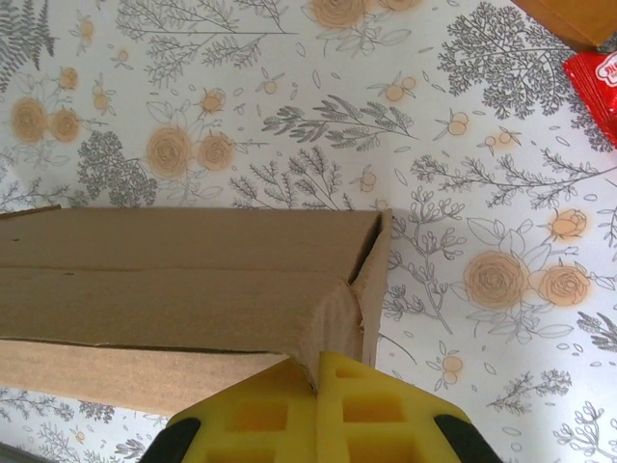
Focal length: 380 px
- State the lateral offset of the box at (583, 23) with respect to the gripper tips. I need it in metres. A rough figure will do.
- 0.15 m to the right
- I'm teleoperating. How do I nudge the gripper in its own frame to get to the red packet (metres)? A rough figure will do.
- 0.16 m to the right, 0.07 m up, 0.16 m forward
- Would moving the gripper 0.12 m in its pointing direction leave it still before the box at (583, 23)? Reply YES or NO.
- YES
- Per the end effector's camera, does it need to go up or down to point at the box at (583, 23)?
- up
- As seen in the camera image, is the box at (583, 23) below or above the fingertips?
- above
